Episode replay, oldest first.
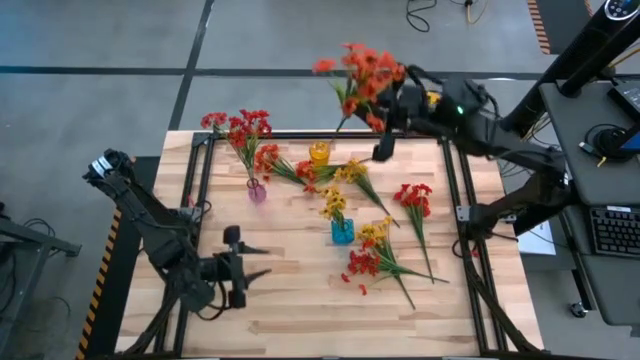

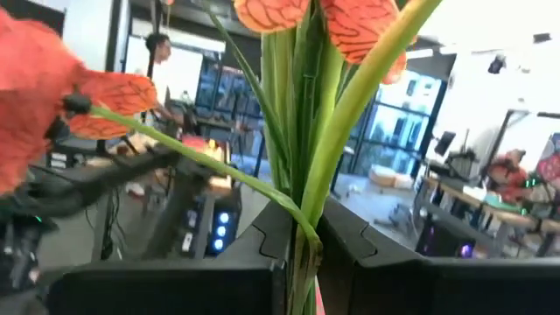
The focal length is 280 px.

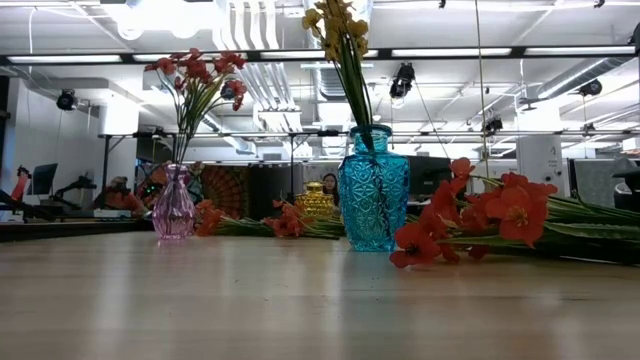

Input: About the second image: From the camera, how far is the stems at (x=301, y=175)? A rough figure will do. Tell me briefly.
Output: The depth of the stems at (x=301, y=175) is 9 centimeters.
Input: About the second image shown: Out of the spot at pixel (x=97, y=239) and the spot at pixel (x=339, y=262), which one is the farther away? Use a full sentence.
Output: In terms of distance to the camera, between the spot at pixel (x=97, y=239) and the spot at pixel (x=339, y=262) the larger belongs to the spot at pixel (x=97, y=239).
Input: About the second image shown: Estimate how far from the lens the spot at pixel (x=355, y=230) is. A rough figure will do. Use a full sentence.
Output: The camera is separated from the spot at pixel (x=355, y=230) by 7 centimeters.
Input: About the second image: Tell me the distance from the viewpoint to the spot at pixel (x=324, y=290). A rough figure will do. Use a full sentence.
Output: The camera sees the spot at pixel (x=324, y=290) at a depth of 8 centimeters.
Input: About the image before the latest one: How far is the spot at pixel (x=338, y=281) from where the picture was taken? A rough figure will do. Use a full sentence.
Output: The photo places the spot at pixel (x=338, y=281) at a depth of 7 centimeters.
